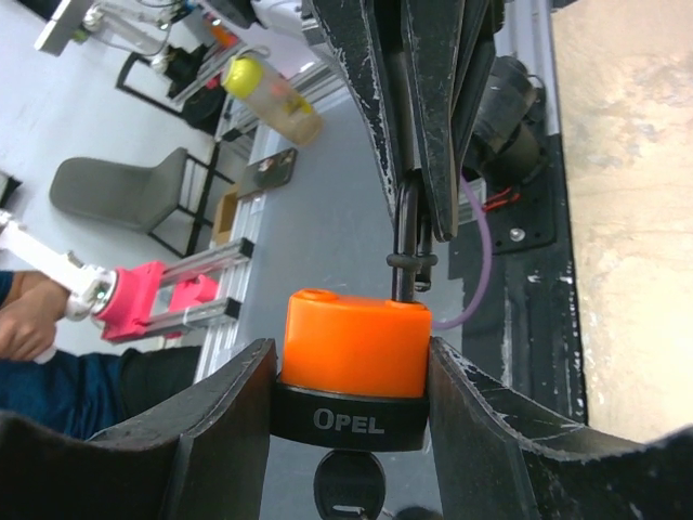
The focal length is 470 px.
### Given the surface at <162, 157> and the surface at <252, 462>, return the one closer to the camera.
The closer one is the surface at <252, 462>.

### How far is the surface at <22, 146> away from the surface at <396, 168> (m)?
2.63m

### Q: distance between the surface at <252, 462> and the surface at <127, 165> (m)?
That's roughly 2.68m.

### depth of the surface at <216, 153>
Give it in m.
Roughly 2.89m from the viewpoint.

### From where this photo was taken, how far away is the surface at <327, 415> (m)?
Maybe 0.13m.

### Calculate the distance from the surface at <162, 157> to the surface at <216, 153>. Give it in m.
The distance is about 0.32m.

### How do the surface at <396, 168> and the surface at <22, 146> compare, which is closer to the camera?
the surface at <396, 168>

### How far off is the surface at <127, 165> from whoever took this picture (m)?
Roughly 2.48m from the viewpoint.

